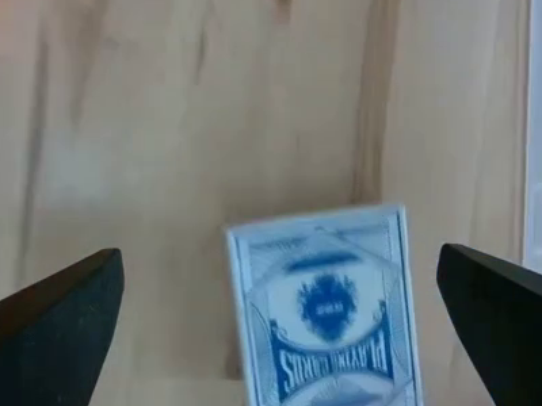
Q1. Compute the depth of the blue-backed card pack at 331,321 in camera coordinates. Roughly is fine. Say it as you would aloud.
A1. Sixteen centimetres

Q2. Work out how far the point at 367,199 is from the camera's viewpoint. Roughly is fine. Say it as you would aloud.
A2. Eighteen centimetres

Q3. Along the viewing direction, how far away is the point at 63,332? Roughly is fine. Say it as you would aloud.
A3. Eight centimetres

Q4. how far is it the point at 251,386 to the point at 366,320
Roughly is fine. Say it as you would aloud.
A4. Five centimetres

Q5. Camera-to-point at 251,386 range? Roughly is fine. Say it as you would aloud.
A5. Fifteen centimetres

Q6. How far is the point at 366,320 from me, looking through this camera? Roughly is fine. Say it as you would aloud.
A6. Sixteen centimetres

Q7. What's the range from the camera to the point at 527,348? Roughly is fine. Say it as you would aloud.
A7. Eight centimetres

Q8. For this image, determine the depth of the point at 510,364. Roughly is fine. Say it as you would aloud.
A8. Nine centimetres

